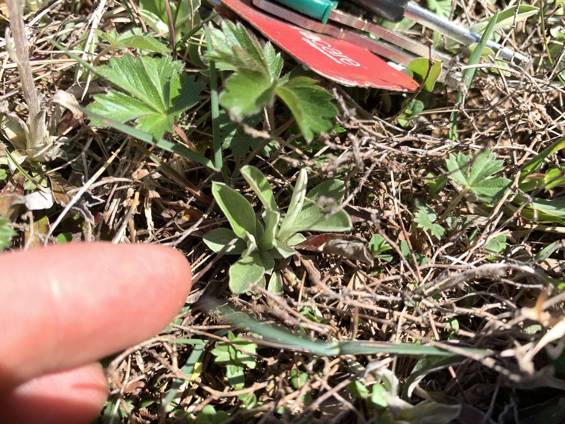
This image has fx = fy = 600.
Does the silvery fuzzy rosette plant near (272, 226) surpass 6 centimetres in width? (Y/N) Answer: N
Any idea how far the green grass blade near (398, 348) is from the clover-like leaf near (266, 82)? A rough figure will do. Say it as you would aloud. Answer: Seven centimetres
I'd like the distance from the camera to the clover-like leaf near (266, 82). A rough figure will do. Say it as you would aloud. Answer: Fourteen centimetres
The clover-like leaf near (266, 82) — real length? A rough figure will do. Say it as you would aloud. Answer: Three centimetres
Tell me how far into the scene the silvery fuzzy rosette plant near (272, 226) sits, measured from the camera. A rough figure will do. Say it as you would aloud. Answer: Fifteen centimetres
